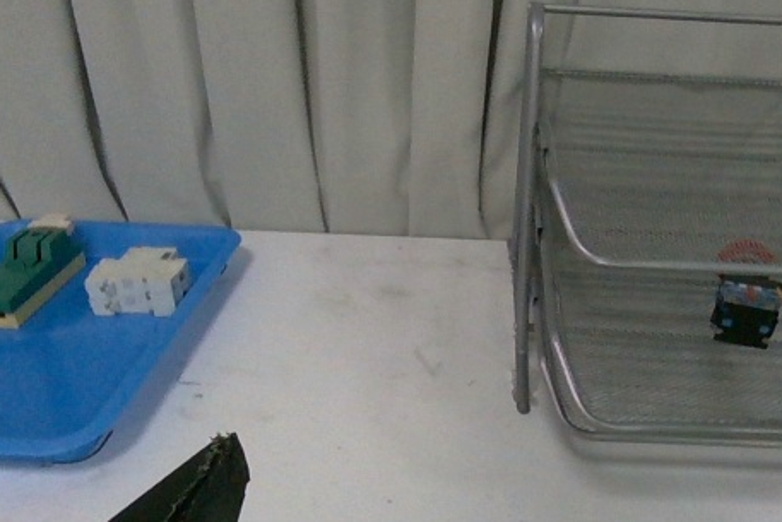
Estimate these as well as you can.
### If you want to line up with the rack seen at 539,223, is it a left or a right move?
Should be right.

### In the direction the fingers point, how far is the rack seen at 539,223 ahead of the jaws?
Around 0.364 meters forward.

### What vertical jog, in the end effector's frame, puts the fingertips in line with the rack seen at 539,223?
Move 0.123 meters down.

